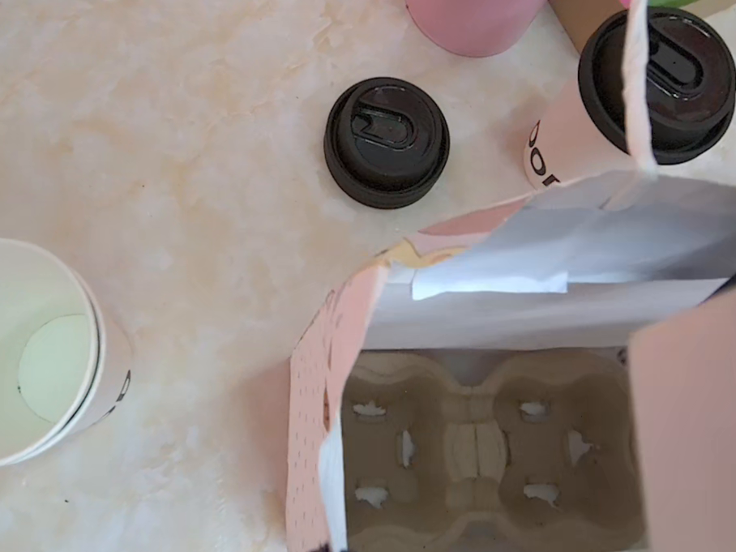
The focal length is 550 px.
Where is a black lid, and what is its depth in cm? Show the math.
Location: (387, 131)
Edge pixels: (356, 200), (414, 85)
Size in the image = √((414 - 356)² + (200 - 85)²) = 129 px
True size ≈ 8.7 cm
Depth = focal length × true size / size in the image = 550 × 8.7 / 129 = 37.1 cm
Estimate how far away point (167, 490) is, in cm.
33.6
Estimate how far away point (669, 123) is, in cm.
28.8
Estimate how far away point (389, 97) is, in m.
0.380
